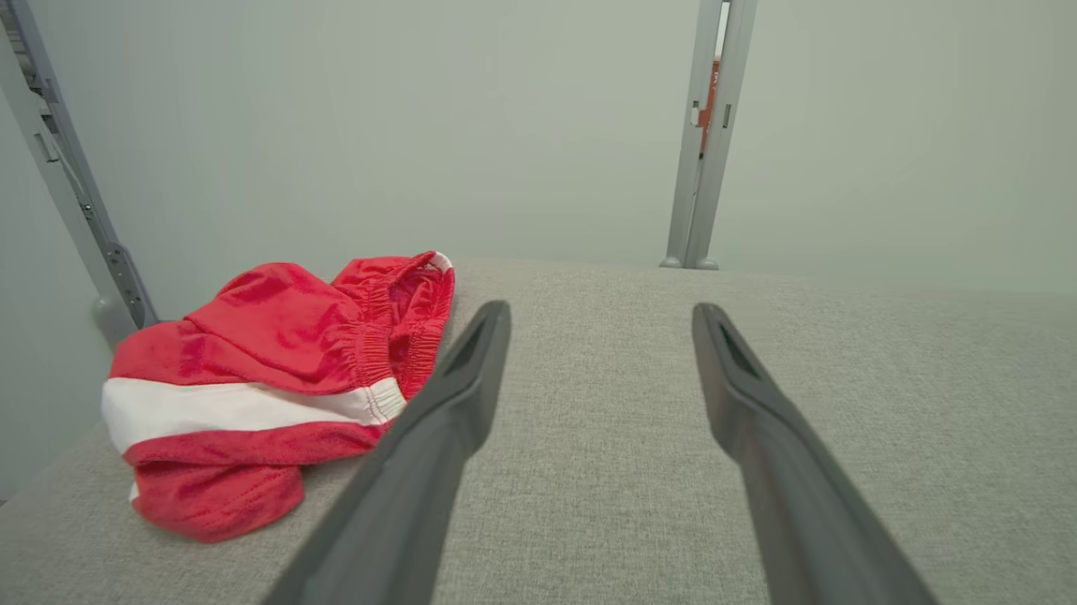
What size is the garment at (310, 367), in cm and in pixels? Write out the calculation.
Actual size ~ 21.4 cm
Endpoints: (132, 466), (453, 289)
Apparent size = sqrt((453 - 132)**2 + (466 - 289)**2) = 367 px
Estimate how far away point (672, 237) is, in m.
0.797
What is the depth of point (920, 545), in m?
0.211
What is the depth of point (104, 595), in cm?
18.1
